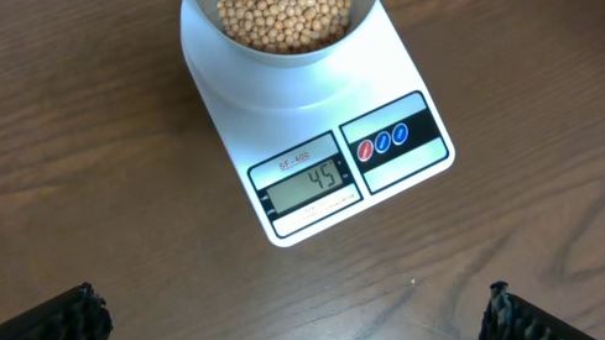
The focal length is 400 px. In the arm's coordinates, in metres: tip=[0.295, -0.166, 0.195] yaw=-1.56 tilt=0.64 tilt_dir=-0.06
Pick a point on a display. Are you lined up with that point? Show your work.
Display: pixel (317, 179)
Going straight down, the gripper lands at: (281, 270)
Offset right in the picture ~ 0.025 m
Offset up in the picture ~ 0.064 m
Picture right, in the arm's axes = (cos(yaw), sin(yaw)) = (cos(-1.56), sin(-1.56)) = (0.011, -1.000)
Picture up, in the arm's axes = (-sin(yaw), cos(yaw)) = (1.000, 0.011)
Move = offset right * picture right + offset up * picture up = 0.025 * (0.011, -1.000) + 0.064 * (1.000, 0.011) = (0.064, -0.024) m
Target = tip + move = (0.295, -0.166) + (0.064, -0.024) = (0.359, -0.190) m
Distance to move = sqrt(0.064**2 + (-0.024)**2) = 0.068 m
Lined up (within 0.02 m)? 0.068 >= 0.02, so no
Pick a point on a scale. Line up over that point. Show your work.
Scale: pixel (332, 129)
Going straight down, the gripper lands at: (281, 270)
Offset right in the picture ~ 0.035 m
Offset up in the picture ~ 0.101 m
Picture right, in the arm's axes = (cos(yaw), sin(yaw)) = (cos(-1.56), sin(-1.56)) = (0.011, -1.000)
Picture up, in the arm's axes = (-sin(yaw), cos(yaw)) = (1.000, 0.011)
Move = offset right * picture right + offset up * picture up = 0.035 * (0.011, -1.000) + 0.101 * (1.000, 0.011) = (0.101, -0.034) m
Target = tip + move = (0.295, -0.166) + (0.101, -0.034) = (0.396, -0.200) m
Distance to move = sqrt(0.101**2 + (-0.034)**2) = 0.107 m
Lined up to begin with (within 0.02 m)? 0.107 >= 0.02, so no
